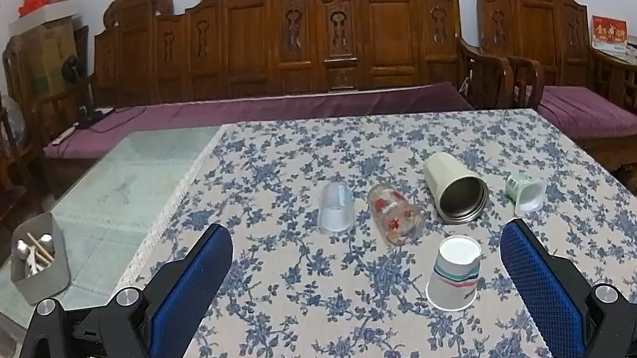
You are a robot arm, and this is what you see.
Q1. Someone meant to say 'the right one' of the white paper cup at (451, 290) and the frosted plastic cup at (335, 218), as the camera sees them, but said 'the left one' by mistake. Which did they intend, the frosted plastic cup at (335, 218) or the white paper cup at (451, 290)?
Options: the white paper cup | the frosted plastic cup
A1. the white paper cup

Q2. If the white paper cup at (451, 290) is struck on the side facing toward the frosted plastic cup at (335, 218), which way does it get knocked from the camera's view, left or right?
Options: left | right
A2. right

